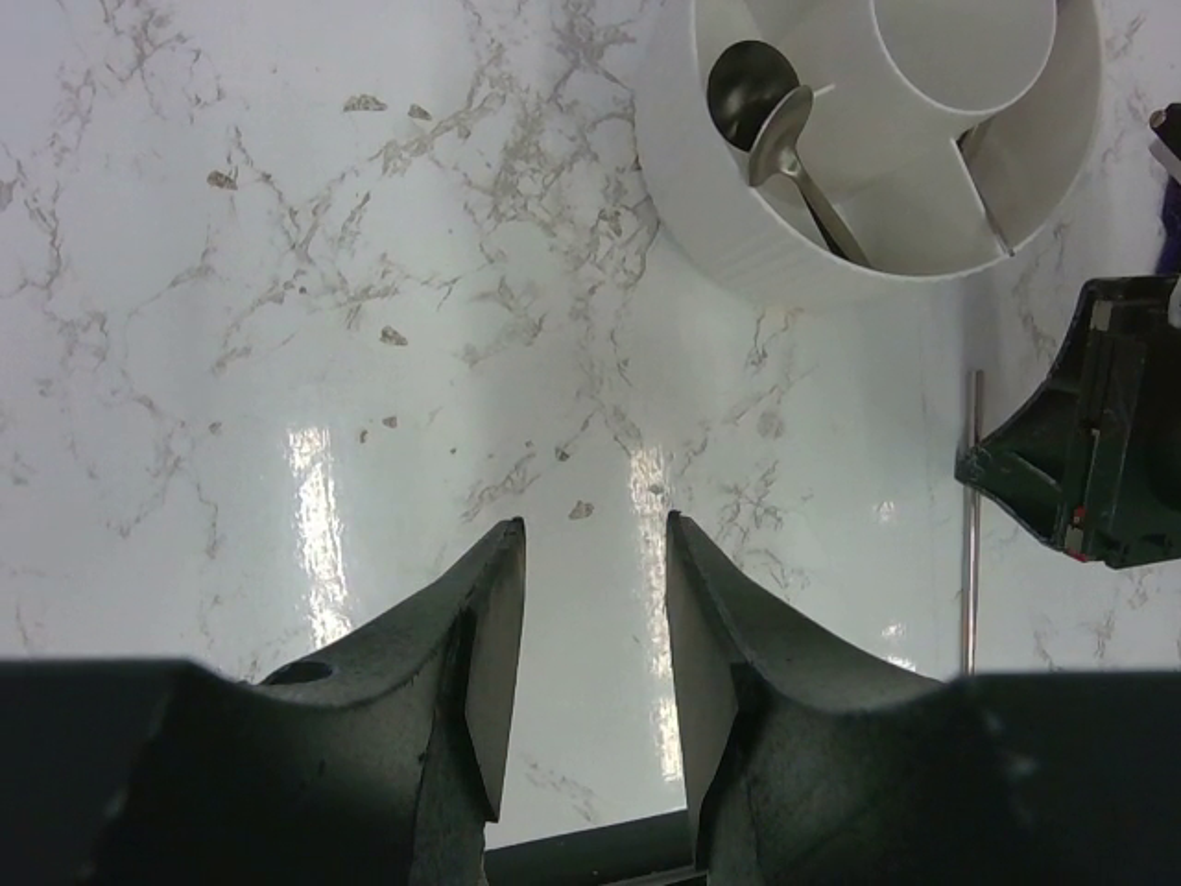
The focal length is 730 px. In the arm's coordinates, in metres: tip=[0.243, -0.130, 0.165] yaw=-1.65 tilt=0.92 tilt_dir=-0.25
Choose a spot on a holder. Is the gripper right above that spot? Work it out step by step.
Holder: pixel (739, 242)
Spot straight below the gripper: (516, 497)
Offset right in the image ≈ 0.070 m
Offset up in the image ≈ 0.091 m
Image right, in the arm's axes = (cos(yaw), sin(yaw)) = (cos(-1.65), sin(-1.65)) = (-0.079, -0.997)
Image up, in the arm's axes = (-sin(yaw), cos(yaw)) = (0.997, -0.079)
Move = offset right × image right + offset up × image up = 0.070 × (-0.079, -0.997) + 0.091 × (0.997, -0.079) = (0.085, -0.077) m
Goal = tip + move = (0.243, -0.130) + (0.085, -0.077) = (0.328, -0.207) m
Distance to move = √(0.085² + (-0.077)²) = 0.115 m
Lined up (within 0.02 m)? 0.115 ≥ 0.02, so no
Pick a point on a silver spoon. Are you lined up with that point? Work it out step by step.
Silver spoon: pixel (757, 104)
Spot straight below the gripper: (516, 497)
Offset right in the image ≈ 0.062 m
Offset up in the image ≈ 0.121 m
Image right, in the arm's axes = (cos(yaw), sin(yaw)) = (cos(-1.65), sin(-1.65)) = (-0.079, -0.997)
Image up, in the arm's axes = (-sin(yaw), cos(yaw)) = (0.997, -0.079)
Move = offset right × image right + offset up × image up = 0.062 × (-0.079, -0.997) + 0.121 × (0.997, -0.079) = (0.116, -0.071) m
Goal = tip + move = (0.243, -0.130) + (0.116, -0.071) = (0.359, -0.201) m
Distance to move = √(0.116² + (-0.071)²) = 0.136 m
Lined up (within 0.02 m)? 0.136 ≥ 0.02, so no
